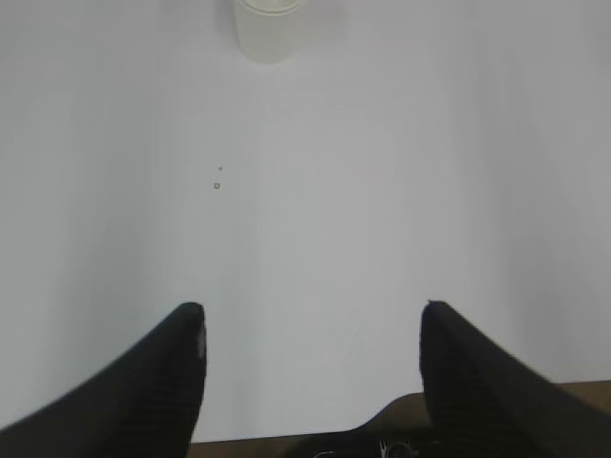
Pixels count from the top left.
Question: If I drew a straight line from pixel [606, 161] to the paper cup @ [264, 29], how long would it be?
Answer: roughly 14.9 inches

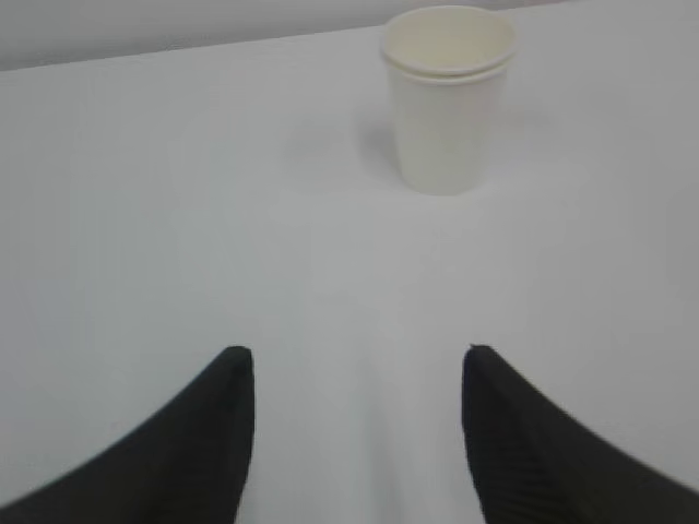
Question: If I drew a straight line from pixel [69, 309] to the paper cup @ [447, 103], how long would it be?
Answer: roughly 8.8 inches

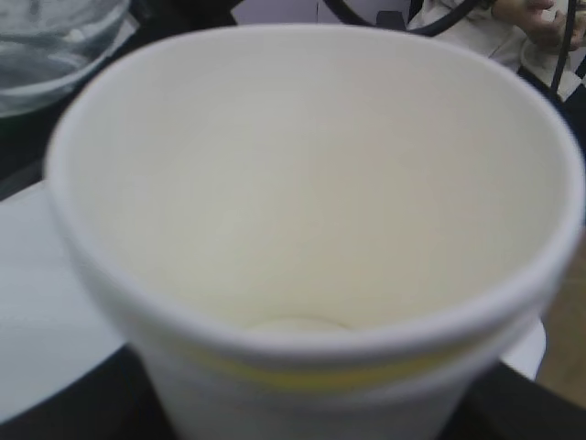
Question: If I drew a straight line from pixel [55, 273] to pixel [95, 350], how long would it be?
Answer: roughly 3.2 inches

